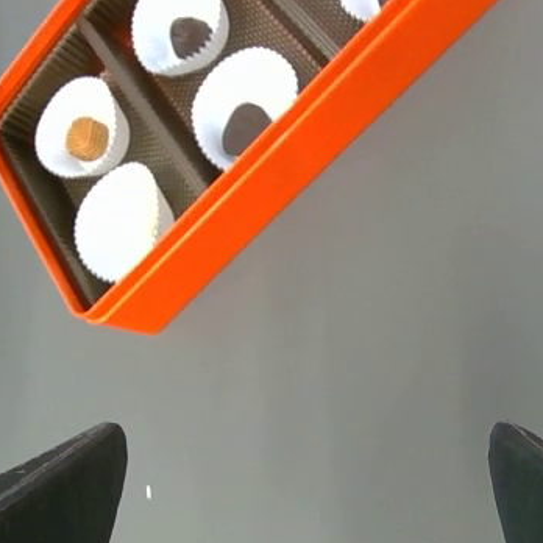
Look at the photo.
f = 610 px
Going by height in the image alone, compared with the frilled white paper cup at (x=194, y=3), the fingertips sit lower.
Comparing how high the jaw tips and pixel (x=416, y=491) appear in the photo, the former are higher.
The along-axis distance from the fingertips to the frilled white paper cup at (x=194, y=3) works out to 13.9 in.
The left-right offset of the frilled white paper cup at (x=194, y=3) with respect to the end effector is 3.1 in to the left.
